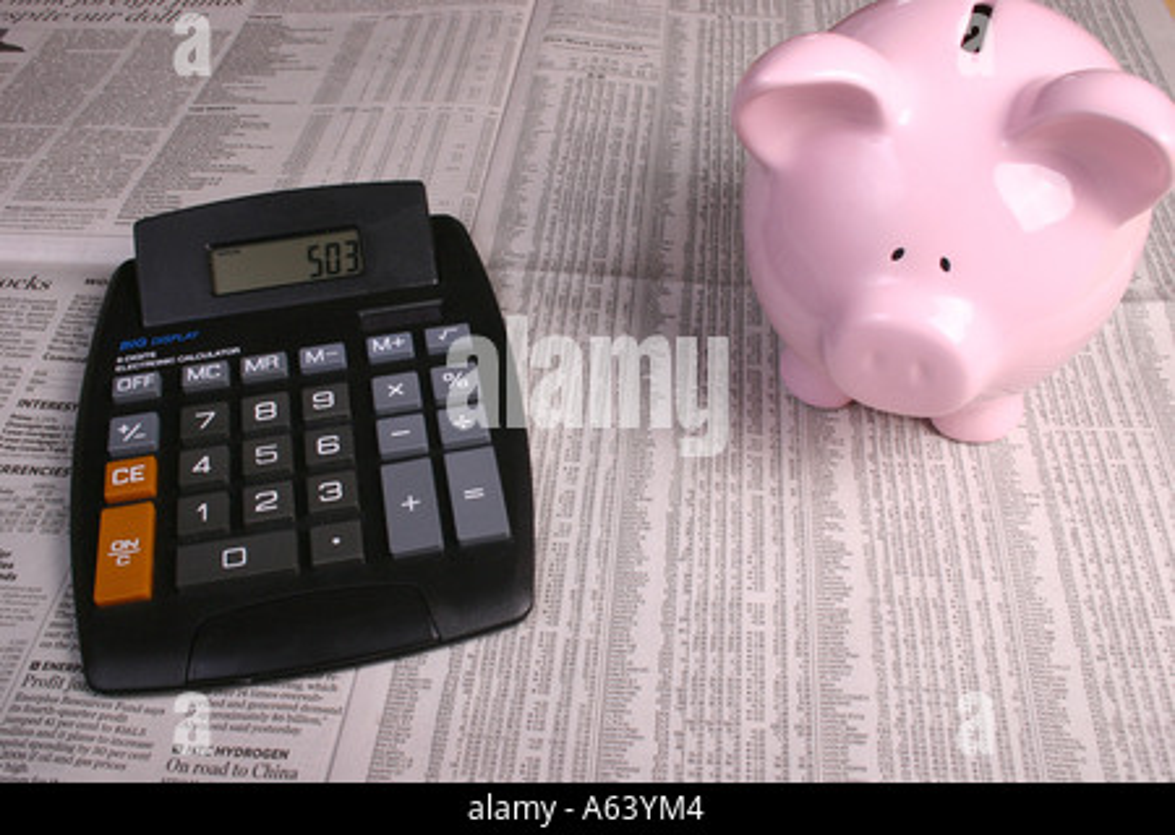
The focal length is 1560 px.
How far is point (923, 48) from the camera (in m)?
0.46
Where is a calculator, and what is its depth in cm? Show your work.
Position in the image: (296, 444)
Edge pixels: (191, 684), (406, 183)
Size in the image = √((406 - 191)² + (684 - 183)²) = 545 px
Physical size ≈ 17.9 cm
Distance from the camera = focal length × physical size / size in the image = 1560 × 17.9 / 545 = 51.2 cm
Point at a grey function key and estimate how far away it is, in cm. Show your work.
Position in the image: (476, 497)
Edge pixels: (468, 450), (486, 541)
Size in the image = √((486 - 468)² + (541 - 450)²) = 93 px
Physical size ≈ 3.0 cm
Distance from the camera = focal length × physical size / size in the image = 1560 × 3.0 / 93 = 50.3 cm
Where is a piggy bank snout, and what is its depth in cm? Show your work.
Position in the image: (909, 353)
Edge pixels: (823, 348), (990, 361)
Size in the image = √((990 - 823)² + (361 - 348)²) = 168 px
Physical size ≈ 4.9 cm
Distance from the camera = focal length × physical size / size in the image = 1560 × 4.9 / 168 = 45.5 cm
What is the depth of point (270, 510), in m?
0.50
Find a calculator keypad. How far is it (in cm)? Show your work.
Position in the image: (298, 465)
Edge pixels: (105, 502), (486, 429)
Size in the image = √((486 - 105)² + (502 - 429)²) = 388 px
Physical size ≈ 12.6 cm
Distance from the camera = focal length × physical size / size in the image = 1560 × 12.6 / 388 = 50.7 cm
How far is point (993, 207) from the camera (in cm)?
44.4
